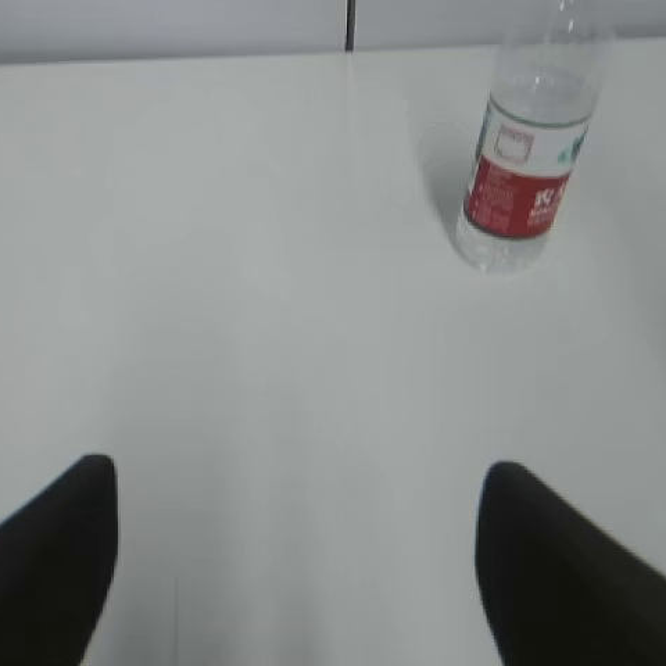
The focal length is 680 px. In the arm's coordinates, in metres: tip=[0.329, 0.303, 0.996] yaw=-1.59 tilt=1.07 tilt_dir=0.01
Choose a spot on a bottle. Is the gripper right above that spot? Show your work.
Bottle: pixel (526, 165)
Going straight down, the gripper lands: below the image
Error right in the image ≈ 0.131 m
Error up in the image ≈ 0.281 m
Image right, in the arm's axes = (cos(yaw), sin(yaw)) = (cos(-1.59), sin(-1.59)) = (-0.019, -1.000)
Image up, in the arm's axes = (-sin(yaw), cos(yaw)) = (1.000, -0.019)
Move = error right × image right + error up × image up = 0.131 × (-0.019, -1.000) + 0.281 × (1.000, -0.019) = (0.279, -0.136) m
Target = tip + move = (0.329, 0.303) + (0.279, -0.136) = (0.608, 0.167) m
Distance to move = √(0.279² + (-0.136)²) = 0.310 m
Lined up (within 0.02 m)? 0.310 ≥ 0.02, so no
